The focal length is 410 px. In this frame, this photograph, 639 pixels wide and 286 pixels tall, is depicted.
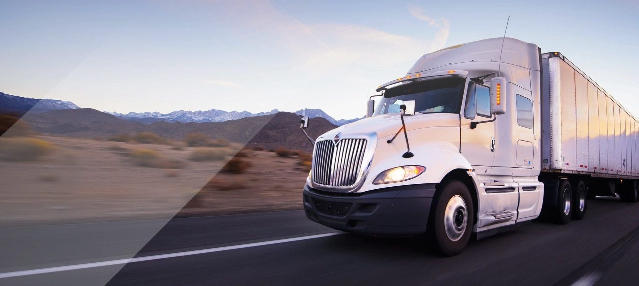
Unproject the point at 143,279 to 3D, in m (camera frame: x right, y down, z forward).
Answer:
(-1.71, 1.33, 4.03)

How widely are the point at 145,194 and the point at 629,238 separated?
10.7 m

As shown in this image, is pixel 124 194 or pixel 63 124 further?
pixel 63 124

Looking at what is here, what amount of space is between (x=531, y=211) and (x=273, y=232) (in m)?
4.41

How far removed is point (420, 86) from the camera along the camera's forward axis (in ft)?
21.3

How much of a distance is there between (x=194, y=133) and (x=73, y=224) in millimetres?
21550

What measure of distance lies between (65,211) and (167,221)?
8.15ft

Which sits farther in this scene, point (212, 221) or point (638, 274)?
point (212, 221)

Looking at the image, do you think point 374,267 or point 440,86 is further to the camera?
point 440,86

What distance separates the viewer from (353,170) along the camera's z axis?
5070mm

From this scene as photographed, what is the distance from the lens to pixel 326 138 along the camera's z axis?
221 inches

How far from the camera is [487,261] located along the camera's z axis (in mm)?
5082

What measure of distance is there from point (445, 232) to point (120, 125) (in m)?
45.0

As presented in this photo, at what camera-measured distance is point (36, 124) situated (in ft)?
63.5

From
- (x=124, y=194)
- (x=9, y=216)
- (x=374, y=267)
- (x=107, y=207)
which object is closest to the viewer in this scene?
(x=374, y=267)

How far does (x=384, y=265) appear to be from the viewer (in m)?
4.80

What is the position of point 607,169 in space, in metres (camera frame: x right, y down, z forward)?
(7.88, 0.72, 11.30)

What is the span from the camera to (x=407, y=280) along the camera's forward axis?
4.23m

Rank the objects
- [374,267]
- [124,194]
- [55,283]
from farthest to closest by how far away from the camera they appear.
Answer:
[124,194]
[374,267]
[55,283]

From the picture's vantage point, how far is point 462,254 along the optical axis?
5406mm

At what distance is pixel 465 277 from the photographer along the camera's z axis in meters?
4.39

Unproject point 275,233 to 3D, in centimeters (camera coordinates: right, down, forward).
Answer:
(-70, 144, 655)

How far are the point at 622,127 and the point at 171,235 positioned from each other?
1401cm
